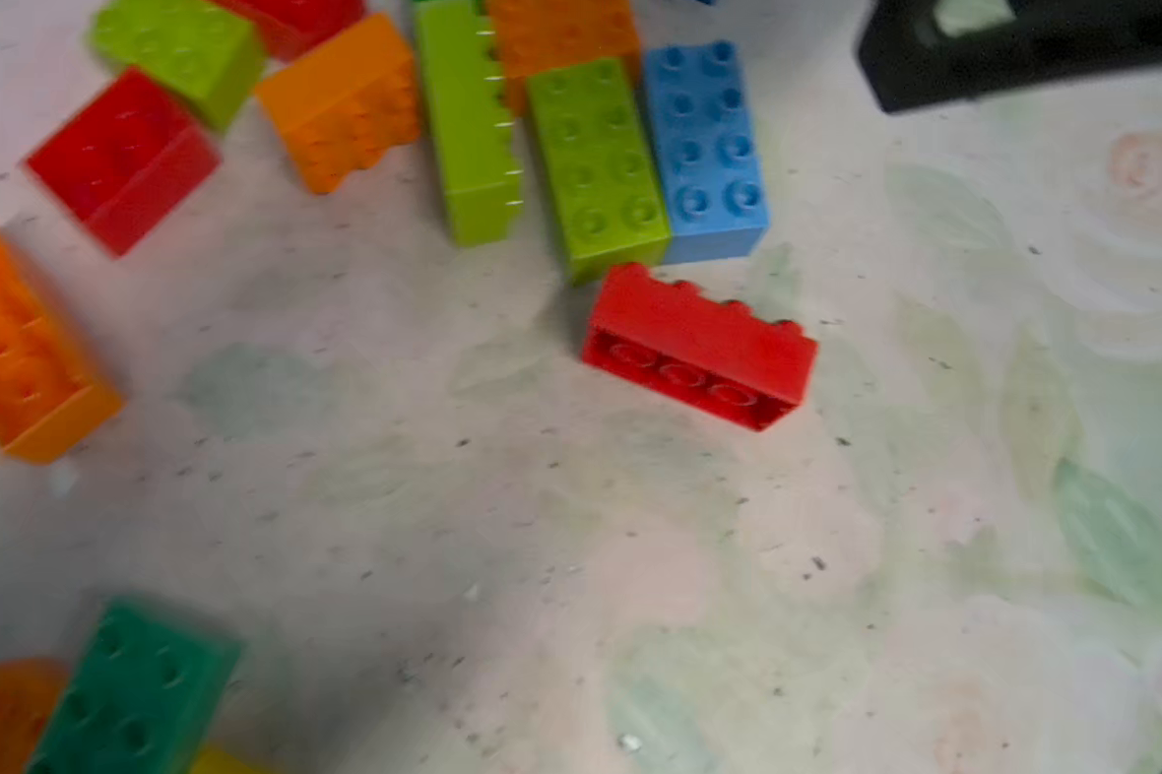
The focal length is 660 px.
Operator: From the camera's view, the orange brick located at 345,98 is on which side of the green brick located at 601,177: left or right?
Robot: Left.
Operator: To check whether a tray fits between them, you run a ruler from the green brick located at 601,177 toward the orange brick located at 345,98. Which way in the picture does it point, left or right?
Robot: Left.
